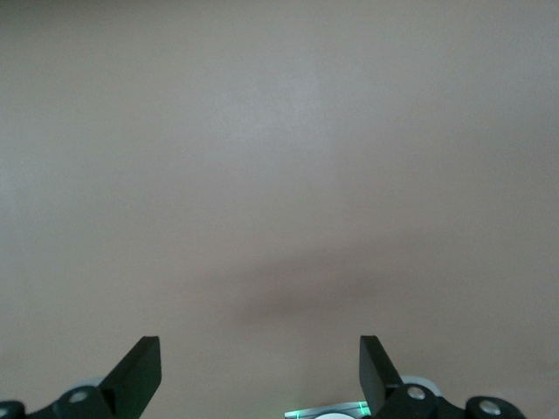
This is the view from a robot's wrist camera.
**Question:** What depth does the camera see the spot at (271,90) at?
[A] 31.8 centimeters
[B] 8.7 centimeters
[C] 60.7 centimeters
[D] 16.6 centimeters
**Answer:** C

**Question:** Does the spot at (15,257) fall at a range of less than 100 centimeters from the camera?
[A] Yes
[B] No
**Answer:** A

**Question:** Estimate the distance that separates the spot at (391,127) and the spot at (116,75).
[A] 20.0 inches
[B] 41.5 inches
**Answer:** A

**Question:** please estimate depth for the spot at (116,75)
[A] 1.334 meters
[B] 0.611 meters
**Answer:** B

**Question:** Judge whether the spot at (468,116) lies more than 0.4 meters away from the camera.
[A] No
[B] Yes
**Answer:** B

